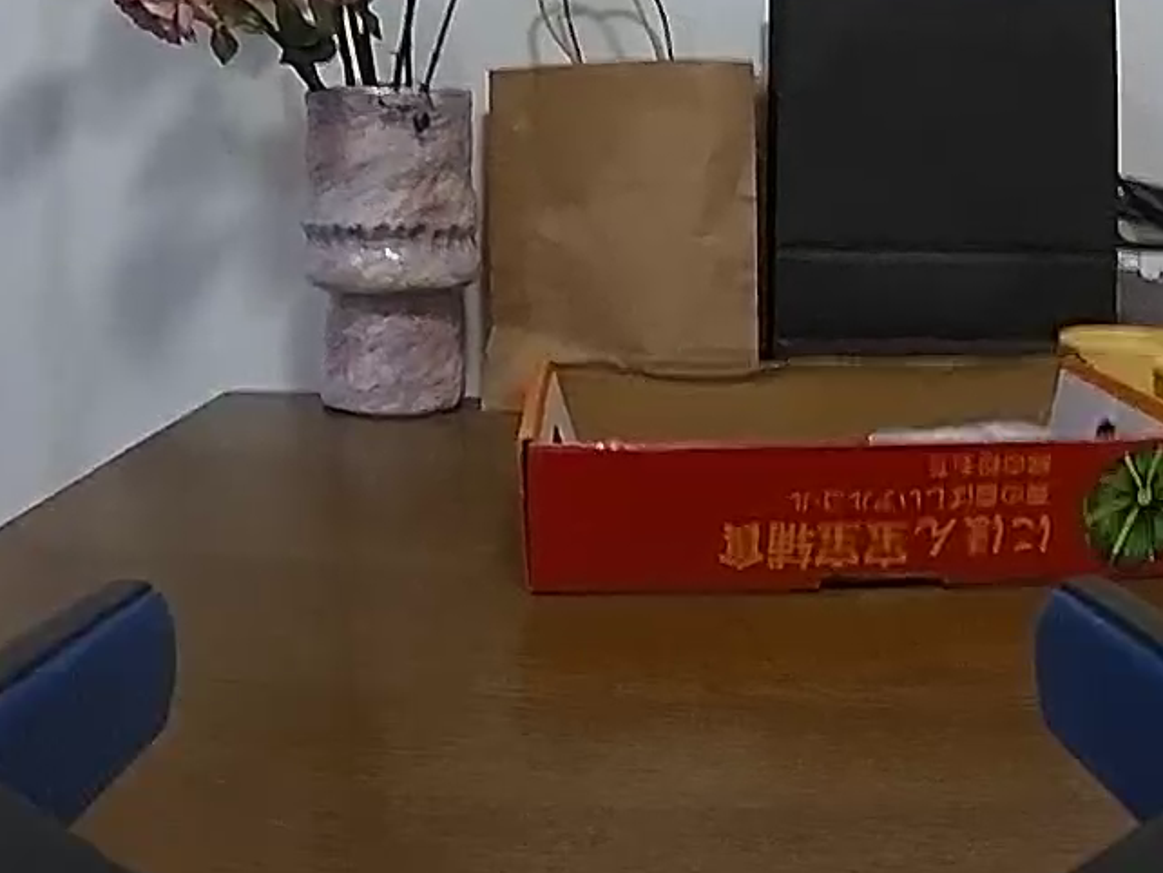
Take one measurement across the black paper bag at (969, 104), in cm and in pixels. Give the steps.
Real size ≈ 25.9 cm
Endpoints: (767, 104), (1116, 104)
Size in the image = 1116 - 767 = 349 px
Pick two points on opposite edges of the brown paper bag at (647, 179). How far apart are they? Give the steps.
Real size ≈ 20.9 cm
Endpoints: (486, 179), (756, 179)
Size in the image = 756 - 486 = 270 px
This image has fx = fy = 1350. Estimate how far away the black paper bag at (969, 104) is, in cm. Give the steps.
Distance from the camera = focal length * real size / size in the image = 1350 * 25.9 / 349 = 100.2 cm
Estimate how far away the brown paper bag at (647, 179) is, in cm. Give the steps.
Distance from the camera = focal length * real size / size in the image = 1350 * 20.9 / 270 = 104.5 cm
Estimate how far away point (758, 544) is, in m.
0.60
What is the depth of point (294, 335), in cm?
110.7
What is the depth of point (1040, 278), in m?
0.95
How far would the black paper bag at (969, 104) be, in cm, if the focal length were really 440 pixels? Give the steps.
Distance from the camera = focal length * real size / size in the image = 440 * 25.9 / 349 = 32.7 cm
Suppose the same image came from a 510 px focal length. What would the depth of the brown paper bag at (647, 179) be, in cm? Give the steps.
Distance from the camera = focal length * real size / size in the image = 510 * 20.9 / 270 = 39.5 cm
